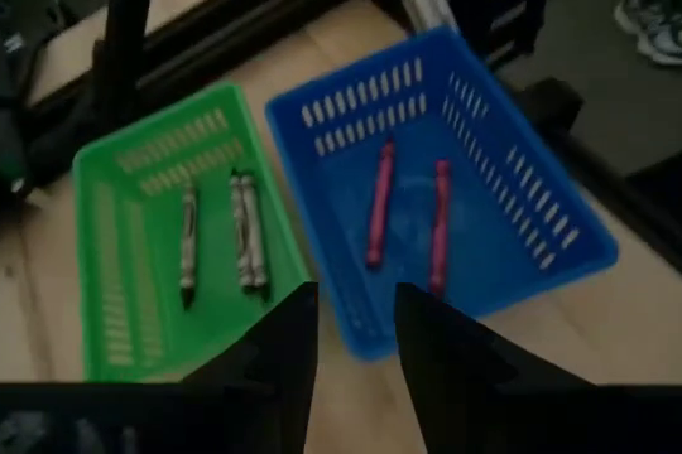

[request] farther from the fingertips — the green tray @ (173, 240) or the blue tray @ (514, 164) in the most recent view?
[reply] the green tray
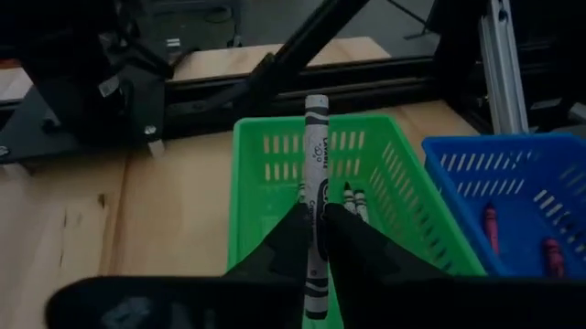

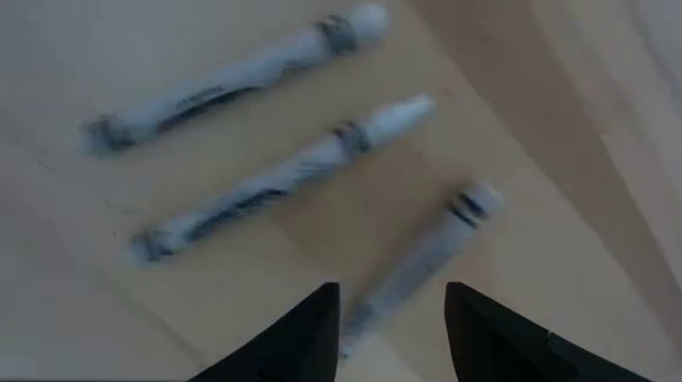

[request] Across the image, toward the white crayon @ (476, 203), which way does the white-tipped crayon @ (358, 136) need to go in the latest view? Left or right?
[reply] right
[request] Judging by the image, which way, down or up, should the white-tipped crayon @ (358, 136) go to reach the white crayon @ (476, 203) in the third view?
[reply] down
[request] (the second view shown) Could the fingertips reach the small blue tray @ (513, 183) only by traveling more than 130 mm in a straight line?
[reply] yes
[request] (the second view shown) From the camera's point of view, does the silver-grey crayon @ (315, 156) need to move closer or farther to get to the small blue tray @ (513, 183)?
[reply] farther
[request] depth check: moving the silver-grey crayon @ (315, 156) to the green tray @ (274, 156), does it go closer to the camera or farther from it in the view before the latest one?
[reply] farther
